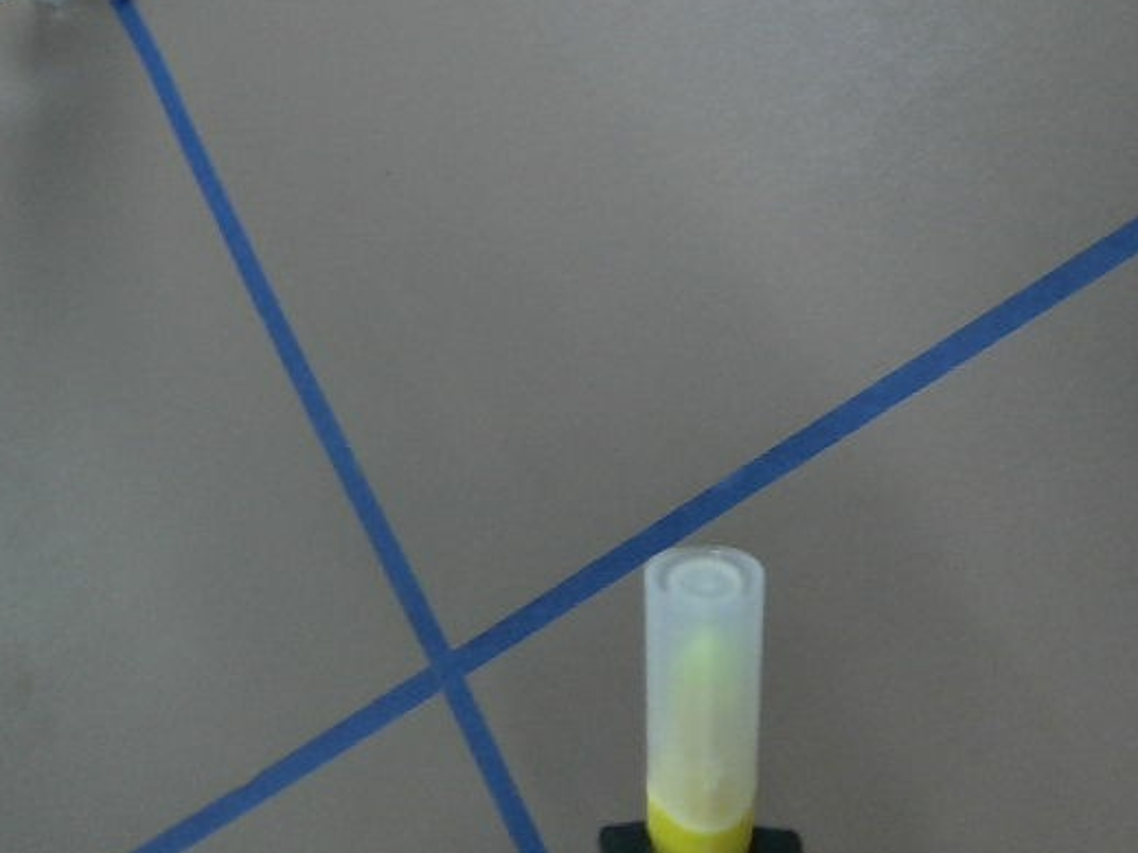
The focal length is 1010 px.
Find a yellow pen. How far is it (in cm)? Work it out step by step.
Location: (702, 696)
Edge pixels: (645, 707), (759, 707)
Size in pixels = 759 - 645 = 114 px
Real size: about 1.7 cm
Depth = focal length * real size / size in pixels = 1010 * 1.7 / 114 = 15.1 cm
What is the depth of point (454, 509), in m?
0.38
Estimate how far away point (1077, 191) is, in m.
0.33
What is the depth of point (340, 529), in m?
0.39
